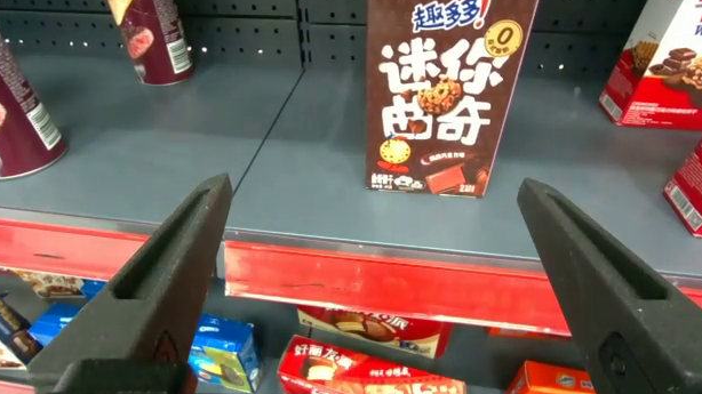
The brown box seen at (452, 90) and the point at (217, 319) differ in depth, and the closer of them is the brown box seen at (452, 90).
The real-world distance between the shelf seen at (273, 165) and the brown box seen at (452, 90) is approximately fifteen centimetres.
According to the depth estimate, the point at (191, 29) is forty-five centimetres from the camera.
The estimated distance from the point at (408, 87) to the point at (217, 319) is forty-five centimetres.
